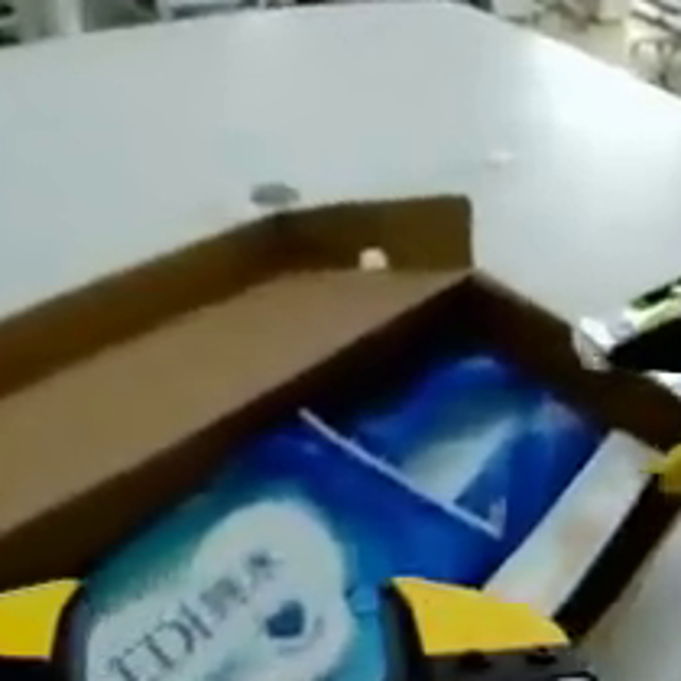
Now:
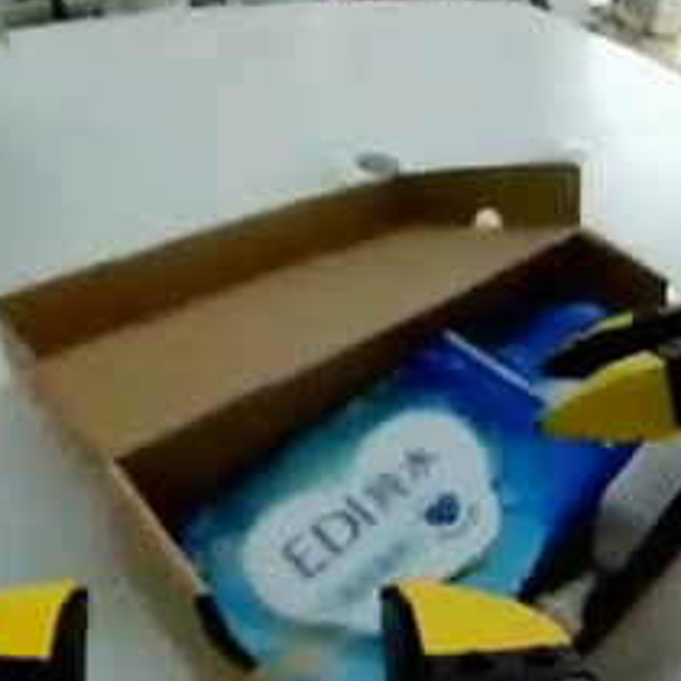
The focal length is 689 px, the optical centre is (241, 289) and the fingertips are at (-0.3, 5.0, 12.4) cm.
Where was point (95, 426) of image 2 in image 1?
out of view
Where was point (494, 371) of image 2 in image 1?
[352, 454]
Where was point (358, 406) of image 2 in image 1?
[198, 502]
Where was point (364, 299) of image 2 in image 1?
[233, 363]
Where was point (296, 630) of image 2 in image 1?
out of view
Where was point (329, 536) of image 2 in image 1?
[162, 649]
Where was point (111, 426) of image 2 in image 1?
out of view
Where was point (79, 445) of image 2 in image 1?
out of view
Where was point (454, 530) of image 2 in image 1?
[298, 643]
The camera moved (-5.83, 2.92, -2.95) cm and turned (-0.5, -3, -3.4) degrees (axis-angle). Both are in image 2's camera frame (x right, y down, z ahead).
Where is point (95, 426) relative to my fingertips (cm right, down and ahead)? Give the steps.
Same point in image 1: out of view, so can't triangulate
Depth by eye ≈ 25.9 cm
Right of the camera ≈ -5.6 cm
Down from the camera ≈ 5.3 cm
From the fingertips = (right, down, depth) - fingertips = (-5.6, 5.3, 25.9) - (-0.3, 5.0, 12.4) = (-5.3, 0.3, 13.5) cm
Between the fingers? no
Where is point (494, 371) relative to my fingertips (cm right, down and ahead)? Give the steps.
Same point in image 1: (352, 454)
Lens distortion: too large to triangulate
Depth by eye ≈ 28.9 cm
Right of the camera ≈ 11.2 cm
Down from the camera ≈ 3.6 cm
From the fingertips = (right, down, depth) - fingertips = (11.2, 3.6, 28.9) - (-0.3, 5.0, 12.4) = (11.5, -1.4, 16.5) cm
Between the fingers? no
